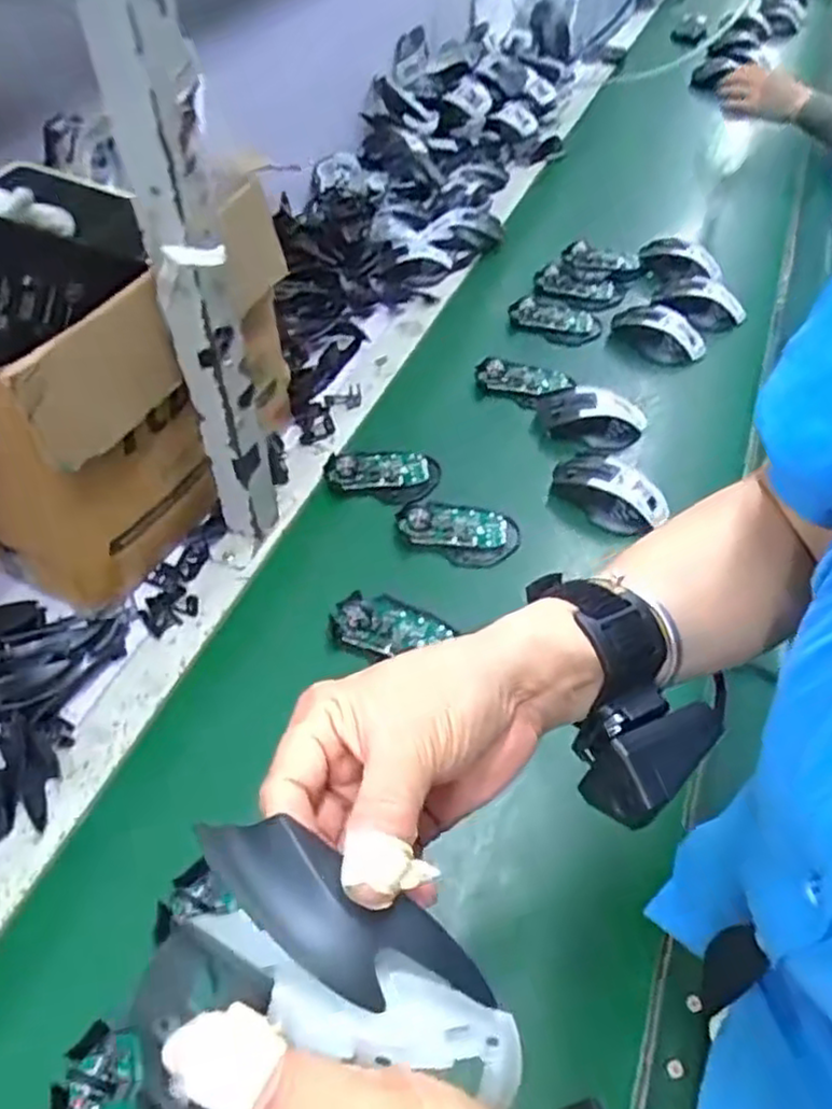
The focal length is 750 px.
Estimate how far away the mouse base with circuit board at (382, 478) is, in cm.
75.5
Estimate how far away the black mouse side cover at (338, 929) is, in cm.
22.5
